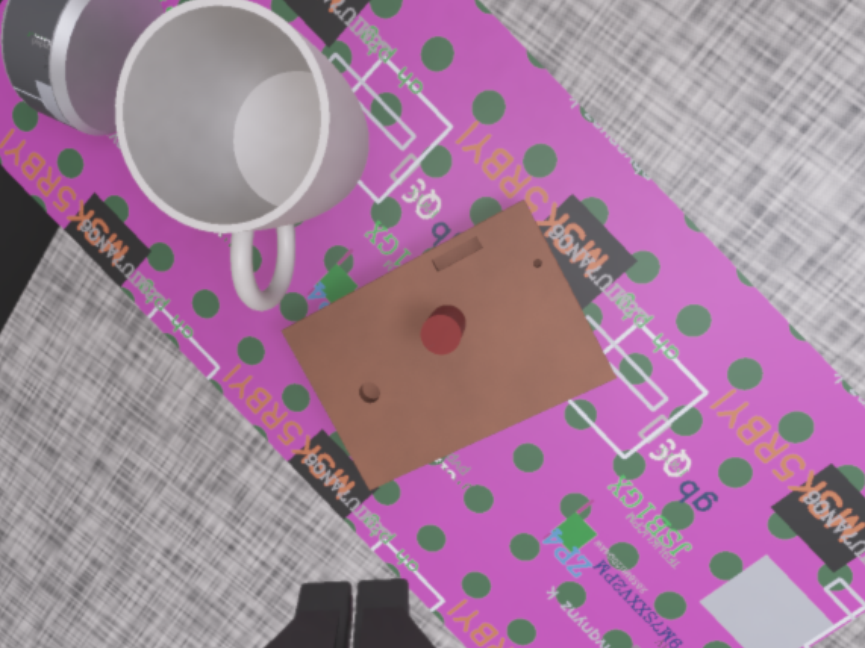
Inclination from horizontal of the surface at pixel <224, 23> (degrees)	89 deg
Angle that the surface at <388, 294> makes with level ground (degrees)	0 deg
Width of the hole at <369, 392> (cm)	1.2 centimetres
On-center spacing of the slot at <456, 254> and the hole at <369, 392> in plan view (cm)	9.1 centimetres
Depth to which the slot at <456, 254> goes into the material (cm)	0.6 centimetres
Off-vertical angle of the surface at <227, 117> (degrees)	9 deg
